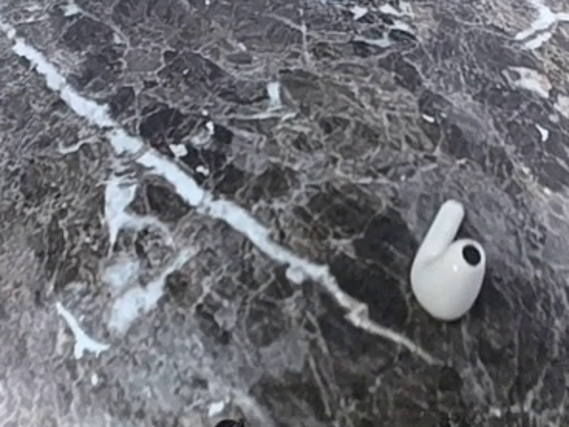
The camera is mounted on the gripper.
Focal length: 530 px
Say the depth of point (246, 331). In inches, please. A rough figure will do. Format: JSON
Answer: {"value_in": 5}
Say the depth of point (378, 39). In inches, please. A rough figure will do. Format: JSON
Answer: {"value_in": 7}
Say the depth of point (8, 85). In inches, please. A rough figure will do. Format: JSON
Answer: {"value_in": 6}
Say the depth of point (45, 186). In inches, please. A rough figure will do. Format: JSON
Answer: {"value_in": 5}
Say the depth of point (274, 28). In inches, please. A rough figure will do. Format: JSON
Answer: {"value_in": 7}
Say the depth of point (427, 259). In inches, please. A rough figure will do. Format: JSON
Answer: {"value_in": 5}
